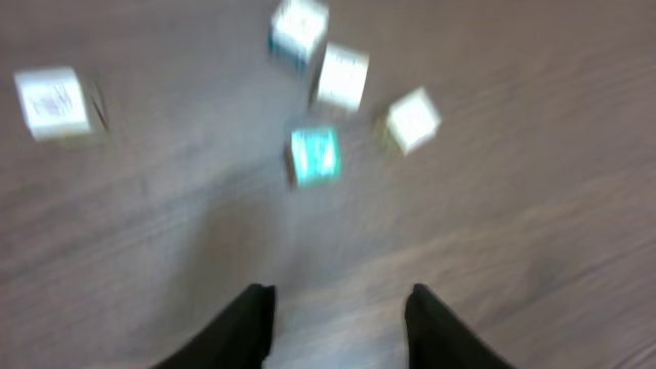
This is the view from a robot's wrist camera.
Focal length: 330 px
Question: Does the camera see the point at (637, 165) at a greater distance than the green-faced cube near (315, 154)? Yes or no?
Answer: yes

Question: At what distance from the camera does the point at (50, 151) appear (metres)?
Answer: 0.211 m

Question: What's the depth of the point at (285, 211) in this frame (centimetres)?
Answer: 24.3 cm

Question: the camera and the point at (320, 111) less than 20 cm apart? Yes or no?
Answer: no

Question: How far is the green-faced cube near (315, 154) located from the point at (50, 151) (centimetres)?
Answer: 16.9 cm

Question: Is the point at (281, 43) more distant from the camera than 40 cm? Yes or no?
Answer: no

